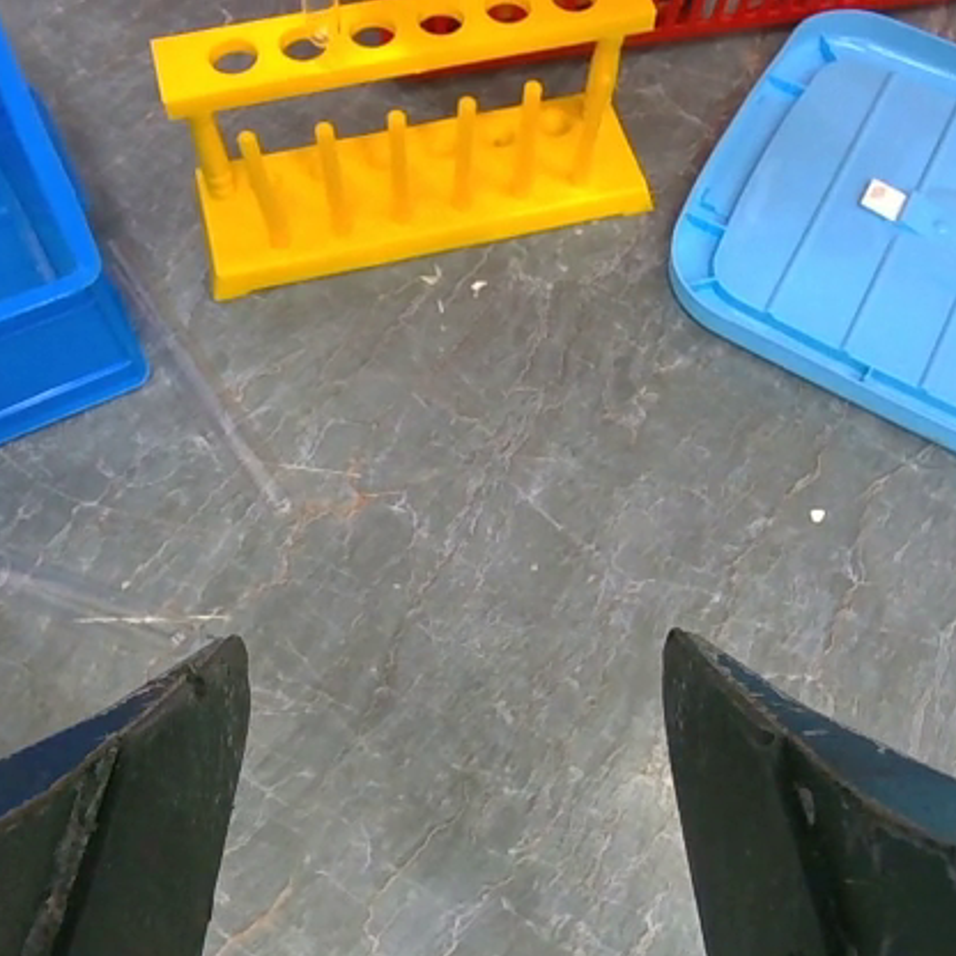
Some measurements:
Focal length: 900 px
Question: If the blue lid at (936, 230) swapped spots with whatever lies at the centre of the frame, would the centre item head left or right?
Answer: Right

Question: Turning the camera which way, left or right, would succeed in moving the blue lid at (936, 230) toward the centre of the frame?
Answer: Right

